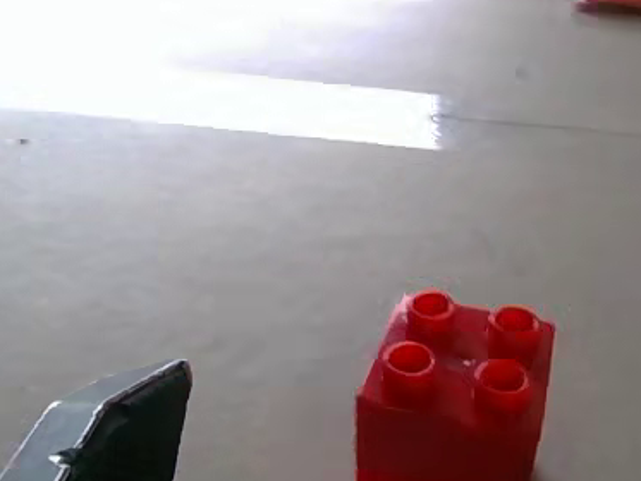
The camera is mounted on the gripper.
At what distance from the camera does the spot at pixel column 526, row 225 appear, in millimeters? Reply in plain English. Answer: The spot at pixel column 526, row 225 lies at roughly 228 mm from the camera.
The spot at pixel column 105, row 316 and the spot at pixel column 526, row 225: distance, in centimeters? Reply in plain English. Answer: The 3D distance between the spot at pixel column 105, row 316 and the spot at pixel column 526, row 225 comes to 13.6 cm.
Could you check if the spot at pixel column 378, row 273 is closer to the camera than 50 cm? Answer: yes
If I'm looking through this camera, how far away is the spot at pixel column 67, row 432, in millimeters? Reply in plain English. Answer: In camera coordinates, the spot at pixel column 67, row 432 has a depth of 72 mm.
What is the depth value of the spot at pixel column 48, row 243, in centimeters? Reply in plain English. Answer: The distance between the lens and the spot at pixel column 48, row 243 is 22.6 cm.
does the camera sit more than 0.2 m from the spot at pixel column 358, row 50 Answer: yes
